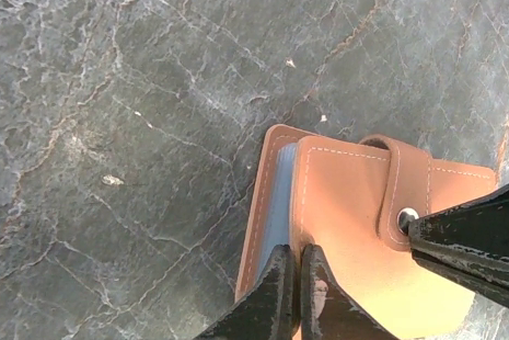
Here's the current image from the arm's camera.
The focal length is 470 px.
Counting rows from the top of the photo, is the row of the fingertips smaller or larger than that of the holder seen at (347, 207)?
Larger.
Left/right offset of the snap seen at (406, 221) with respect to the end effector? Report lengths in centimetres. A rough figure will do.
Right 4 cm.
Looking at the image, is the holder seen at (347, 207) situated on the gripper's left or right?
Right.
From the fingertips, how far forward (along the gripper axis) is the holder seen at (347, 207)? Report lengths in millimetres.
13 mm.
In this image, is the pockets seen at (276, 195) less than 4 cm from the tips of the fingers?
Yes.
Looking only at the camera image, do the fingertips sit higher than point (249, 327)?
Yes.
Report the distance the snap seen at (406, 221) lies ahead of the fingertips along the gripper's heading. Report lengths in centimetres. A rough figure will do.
2 cm.
